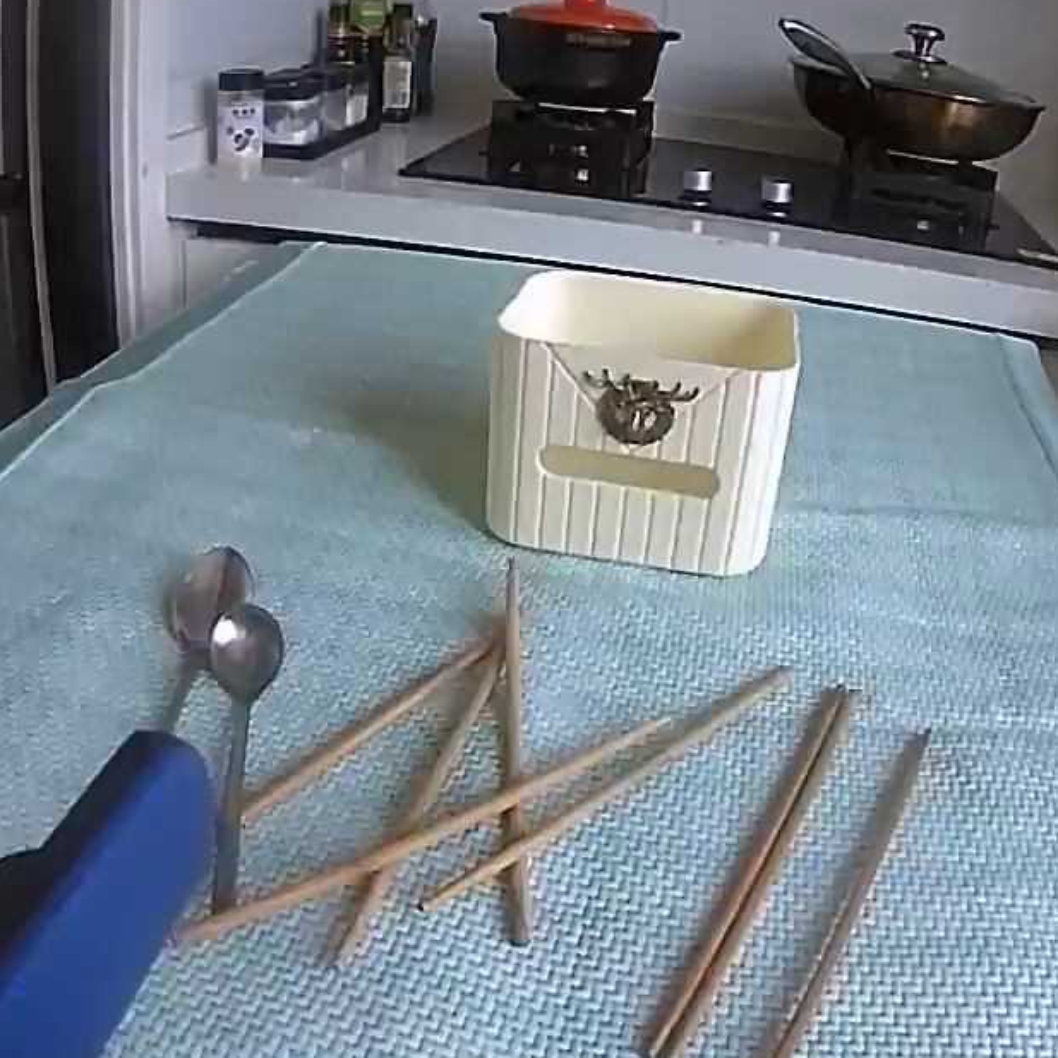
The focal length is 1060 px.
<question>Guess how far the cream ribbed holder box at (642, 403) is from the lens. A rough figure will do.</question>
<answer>55 centimetres from the camera.</answer>
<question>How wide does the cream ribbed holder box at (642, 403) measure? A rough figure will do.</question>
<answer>About 16 centimetres, judging by the image.</answer>
